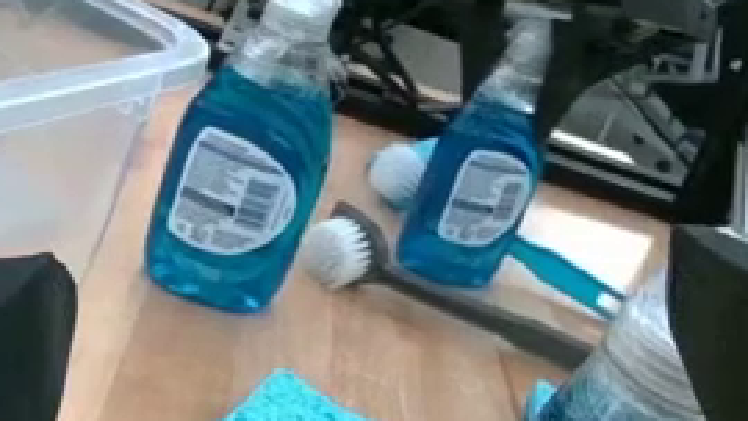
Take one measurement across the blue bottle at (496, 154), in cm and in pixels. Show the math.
Actual size ≈ 5.5 cm
Endpoints: (445, 132), (536, 172)
Size in the image = √((536 − 445)² + (172 − 132)²) = 99 px
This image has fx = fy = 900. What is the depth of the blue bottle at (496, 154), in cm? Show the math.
Distance = focal length × actual size ÷ size in the image = 900 × 5.5 ÷ 99 = 50.0 cm
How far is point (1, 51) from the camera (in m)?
0.353
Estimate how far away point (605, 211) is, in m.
0.749
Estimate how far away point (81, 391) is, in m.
0.349
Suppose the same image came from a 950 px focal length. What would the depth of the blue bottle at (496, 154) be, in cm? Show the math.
Distance = focal length × actual size ÷ size in the image = 950 × 5.5 ÷ 99 = 52.8 cm
